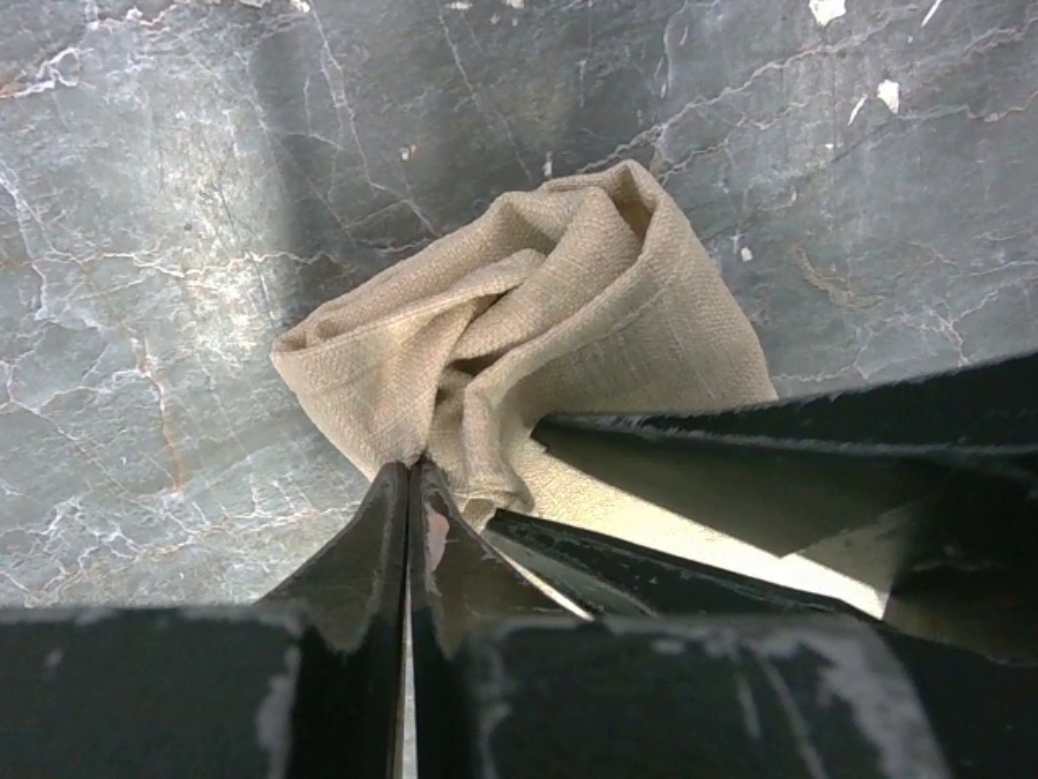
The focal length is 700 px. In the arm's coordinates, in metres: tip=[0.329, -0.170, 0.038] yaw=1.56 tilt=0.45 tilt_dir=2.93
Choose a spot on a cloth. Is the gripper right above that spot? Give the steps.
Cloth: pixel (561, 309)
Spot straight below the gripper: (399, 418)
Error right in the image ≈ 0.034 m
Error up in the image ≈ 0.034 m
Image right, in the arm's axes = (cos(yaw), sin(yaw)) = (cos(1.56), sin(1.56)) = (0.011, 1.000)
Image up, in the arm's axes = (-sin(yaw), cos(yaw)) = (-1.000, 0.011)
Move = error right × image right + error up × image up = 0.034 × (0.011, 1.000) + 0.034 × (-1.000, 0.011) = (-0.034, 0.034) m
Goal = tip + move = (0.329, -0.170) + (-0.034, 0.034) = (0.295, -0.136) m
Length of the move = √((-0.034)² + 0.034²) = 0.048 m
Lined up (within 0.02 m)? 0.048 ≥ 0.02, so no
